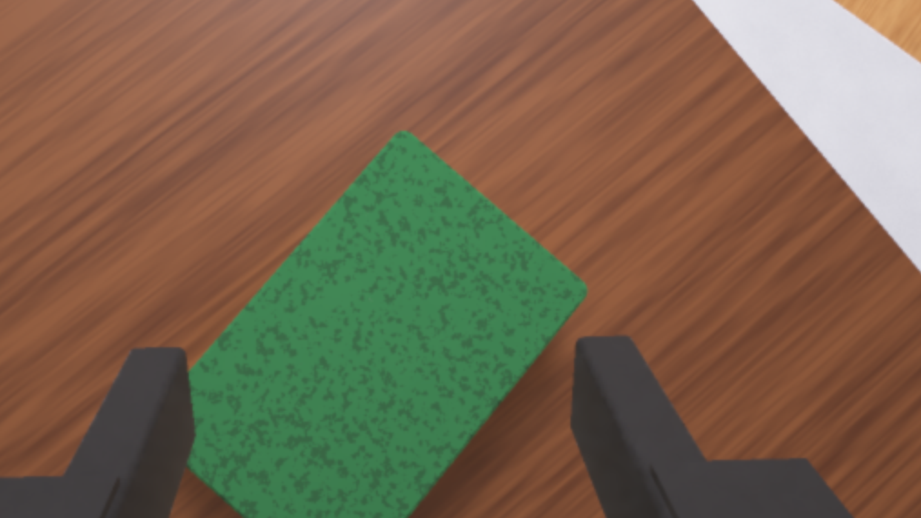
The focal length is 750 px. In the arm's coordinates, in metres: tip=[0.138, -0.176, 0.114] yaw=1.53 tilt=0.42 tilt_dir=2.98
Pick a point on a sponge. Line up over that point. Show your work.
Sponge: pixel (373, 360)
Where the gripper would land: (366, 334)
Error right in the image ~ 0.001 m
Error up in the image ~ -0.007 m
Image right, in the arm's axes = (cos(yaw), sin(yaw)) = (cos(1.53), sin(1.53)) = (0.041, 0.999)
Image up, in the arm's axes = (-sin(yaw), cos(yaw)) = (-0.999, 0.041)
Move = error right * image right + error up * image up = 0.001 * (0.041, 0.999) + (-0.007) * (-0.999, 0.041) = (0.007, 0.001) m
New position = tip + move = (0.138, -0.176) + (0.007, 0.001) = (0.145, -0.175) m
Distance to move = sqrt(0.007**2 + 0.001**2) = 0.007 m
Already lined up (within 0.02 m)? 0.007 < 0.02, so yes
